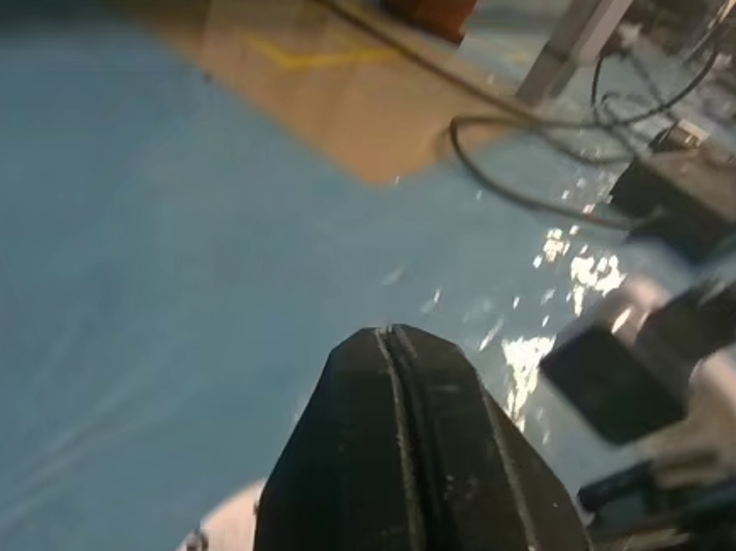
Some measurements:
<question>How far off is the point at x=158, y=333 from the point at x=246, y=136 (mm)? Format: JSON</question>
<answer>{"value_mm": 194}</answer>
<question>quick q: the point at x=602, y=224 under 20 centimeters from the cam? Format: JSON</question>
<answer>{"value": false}</answer>
